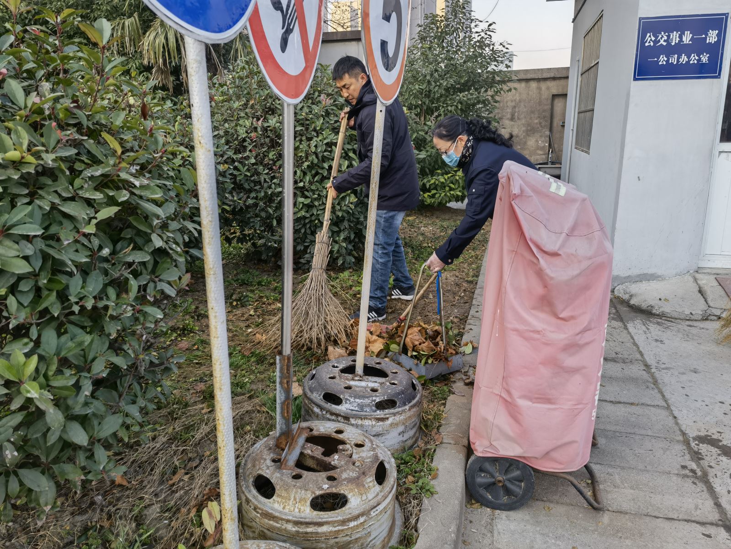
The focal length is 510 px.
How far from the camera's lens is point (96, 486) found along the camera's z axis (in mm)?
2254

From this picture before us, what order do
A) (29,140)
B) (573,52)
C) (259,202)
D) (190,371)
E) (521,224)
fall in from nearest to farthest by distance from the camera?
(29,140) < (521,224) < (190,371) < (259,202) < (573,52)

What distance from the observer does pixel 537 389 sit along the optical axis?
2.25m

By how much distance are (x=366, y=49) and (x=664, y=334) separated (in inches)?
146

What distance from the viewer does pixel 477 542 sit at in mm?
2271

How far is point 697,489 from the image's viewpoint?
2.55 metres

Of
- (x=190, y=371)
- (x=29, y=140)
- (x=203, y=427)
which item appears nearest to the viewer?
(x=29, y=140)

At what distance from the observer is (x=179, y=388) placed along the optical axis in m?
3.22

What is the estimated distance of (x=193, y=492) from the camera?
88.0 inches

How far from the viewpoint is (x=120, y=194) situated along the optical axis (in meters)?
1.66

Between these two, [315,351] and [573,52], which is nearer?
[315,351]

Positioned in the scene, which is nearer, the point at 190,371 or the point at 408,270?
the point at 190,371

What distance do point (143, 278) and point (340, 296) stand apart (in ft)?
10.3

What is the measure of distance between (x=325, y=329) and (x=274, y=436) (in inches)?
71.8

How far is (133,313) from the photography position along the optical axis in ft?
5.83

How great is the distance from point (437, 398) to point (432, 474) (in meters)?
0.85

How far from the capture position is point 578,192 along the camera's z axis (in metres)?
2.45

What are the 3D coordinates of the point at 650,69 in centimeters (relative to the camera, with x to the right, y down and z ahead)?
(277, -199, 495)

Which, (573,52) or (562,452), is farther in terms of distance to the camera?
(573,52)

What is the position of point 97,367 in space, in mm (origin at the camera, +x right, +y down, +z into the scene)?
(-869, 300, 1646)

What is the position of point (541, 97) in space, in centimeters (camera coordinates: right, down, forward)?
(483, -487, 1398)

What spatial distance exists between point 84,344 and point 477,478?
1.81 m

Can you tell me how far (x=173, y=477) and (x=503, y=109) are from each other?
14.2 m
